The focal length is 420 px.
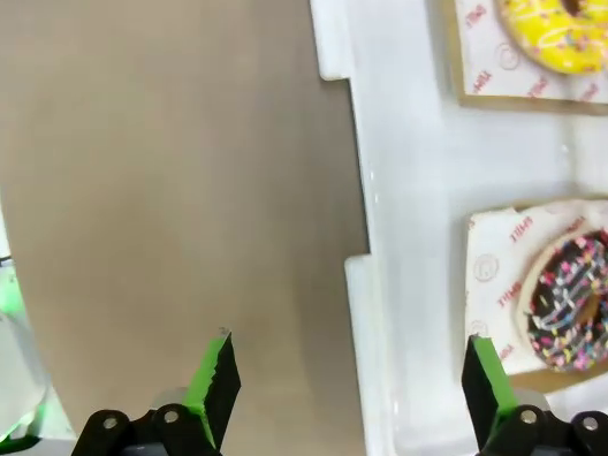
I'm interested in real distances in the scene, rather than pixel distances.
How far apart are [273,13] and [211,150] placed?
0.091m

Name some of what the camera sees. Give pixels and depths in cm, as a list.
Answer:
- chocolate sprinkled donut (583, 301): 21.6 cm
- yellow donut (562, 8): 19.1 cm

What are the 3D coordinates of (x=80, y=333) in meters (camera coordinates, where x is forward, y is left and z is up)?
(0.264, 0.162, -0.075)

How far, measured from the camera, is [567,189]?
9.41 inches

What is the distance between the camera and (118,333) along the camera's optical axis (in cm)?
26.4

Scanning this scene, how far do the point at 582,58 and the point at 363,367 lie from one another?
0.761ft

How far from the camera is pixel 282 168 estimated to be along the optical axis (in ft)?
0.801

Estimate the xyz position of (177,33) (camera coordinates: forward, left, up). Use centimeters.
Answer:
(23.0, 7.9, 11.8)

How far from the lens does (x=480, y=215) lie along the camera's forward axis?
23.7 cm

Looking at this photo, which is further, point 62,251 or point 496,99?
point 62,251

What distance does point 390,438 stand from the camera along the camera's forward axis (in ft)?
0.833

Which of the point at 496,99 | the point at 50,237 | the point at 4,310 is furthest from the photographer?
the point at 4,310

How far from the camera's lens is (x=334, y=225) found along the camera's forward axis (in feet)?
0.820

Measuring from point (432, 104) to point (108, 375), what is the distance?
0.286m

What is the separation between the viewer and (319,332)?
0.262 meters

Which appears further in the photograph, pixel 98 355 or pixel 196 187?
pixel 98 355

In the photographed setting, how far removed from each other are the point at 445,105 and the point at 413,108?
0.064 ft

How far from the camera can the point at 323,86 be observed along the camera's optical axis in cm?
23.5
